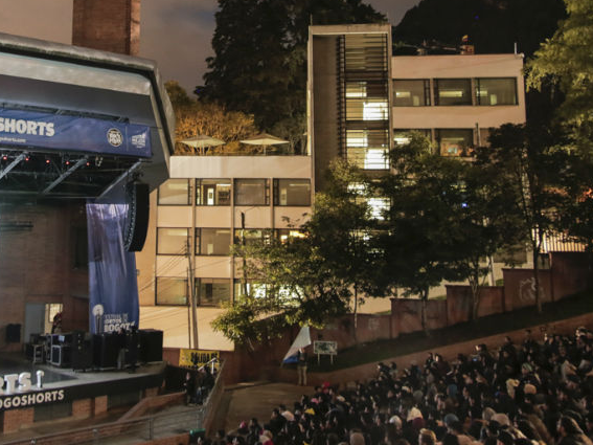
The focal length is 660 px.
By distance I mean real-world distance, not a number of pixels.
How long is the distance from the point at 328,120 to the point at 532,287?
15.9 metres

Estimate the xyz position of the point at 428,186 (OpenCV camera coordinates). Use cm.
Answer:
(448, -126, 2391)

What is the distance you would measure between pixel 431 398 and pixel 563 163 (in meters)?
13.2

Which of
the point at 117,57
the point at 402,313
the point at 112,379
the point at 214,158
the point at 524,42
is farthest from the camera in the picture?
the point at 524,42

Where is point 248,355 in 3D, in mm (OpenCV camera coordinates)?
(-1981, 5275, 26600)

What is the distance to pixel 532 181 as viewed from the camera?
24302 mm

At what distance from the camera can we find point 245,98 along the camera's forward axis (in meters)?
48.3

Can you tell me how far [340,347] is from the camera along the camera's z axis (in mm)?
26495

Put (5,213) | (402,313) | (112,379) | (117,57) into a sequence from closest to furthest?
(117,57)
(112,379)
(5,213)
(402,313)

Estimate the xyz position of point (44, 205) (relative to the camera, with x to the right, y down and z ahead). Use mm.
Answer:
(-9199, -590, 23105)

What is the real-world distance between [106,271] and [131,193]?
2.78 meters

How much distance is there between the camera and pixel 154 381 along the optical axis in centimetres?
1982

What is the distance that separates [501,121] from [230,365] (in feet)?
66.7

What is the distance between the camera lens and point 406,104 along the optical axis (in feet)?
124

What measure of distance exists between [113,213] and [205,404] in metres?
7.47

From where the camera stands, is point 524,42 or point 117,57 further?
point 524,42

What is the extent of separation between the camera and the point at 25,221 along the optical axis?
22.7m

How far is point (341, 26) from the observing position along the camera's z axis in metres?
37.2

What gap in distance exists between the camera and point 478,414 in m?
11.9

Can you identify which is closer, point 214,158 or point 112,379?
point 112,379

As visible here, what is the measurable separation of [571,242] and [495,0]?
1927 inches

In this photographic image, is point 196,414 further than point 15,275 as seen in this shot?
No

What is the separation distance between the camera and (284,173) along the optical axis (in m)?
36.2
